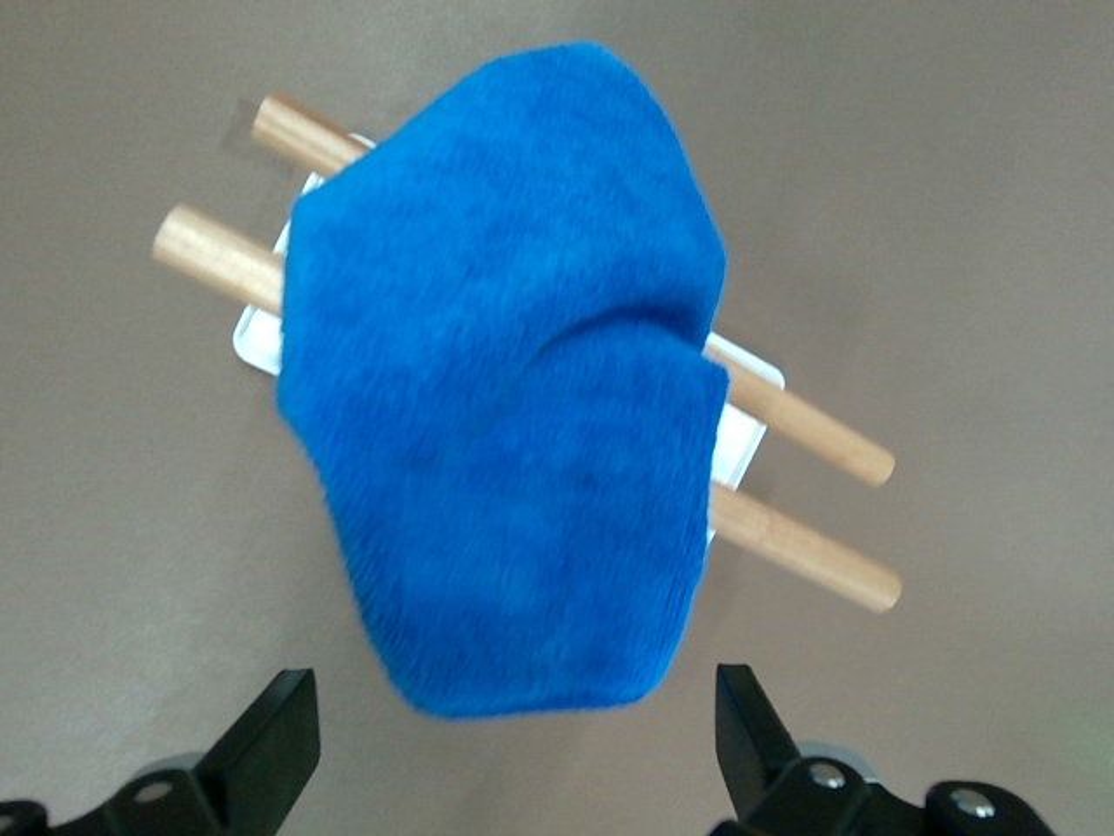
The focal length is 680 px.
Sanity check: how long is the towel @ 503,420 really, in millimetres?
158 millimetres
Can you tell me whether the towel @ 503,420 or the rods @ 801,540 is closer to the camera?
the towel
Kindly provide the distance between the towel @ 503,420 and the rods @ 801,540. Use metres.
0.123 metres
